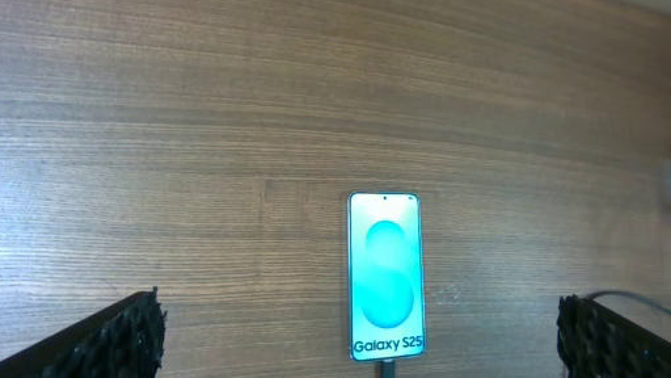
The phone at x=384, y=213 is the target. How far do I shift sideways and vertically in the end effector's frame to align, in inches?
Move 0.6 inches right and 5.5 inches down.
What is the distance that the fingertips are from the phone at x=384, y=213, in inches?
11.8 inches from the fingertips.
